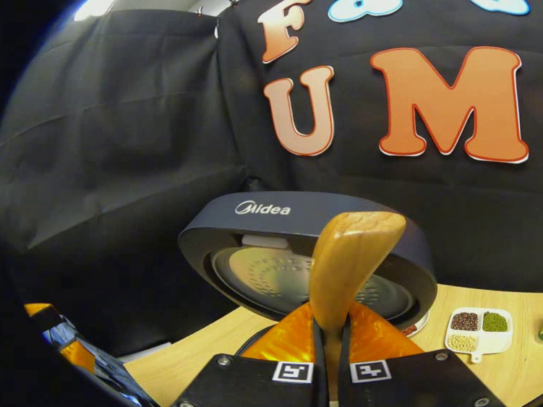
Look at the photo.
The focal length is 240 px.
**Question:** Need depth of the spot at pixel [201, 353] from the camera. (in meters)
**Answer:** 0.427

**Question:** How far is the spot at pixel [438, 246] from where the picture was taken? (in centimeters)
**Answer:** 48.9

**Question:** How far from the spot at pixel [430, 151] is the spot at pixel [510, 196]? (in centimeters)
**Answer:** 24.1

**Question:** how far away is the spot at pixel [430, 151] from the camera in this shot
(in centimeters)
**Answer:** 43.6

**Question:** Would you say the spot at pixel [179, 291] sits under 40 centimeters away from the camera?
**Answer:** Nope

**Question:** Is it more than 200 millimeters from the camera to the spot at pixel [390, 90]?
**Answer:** Yep

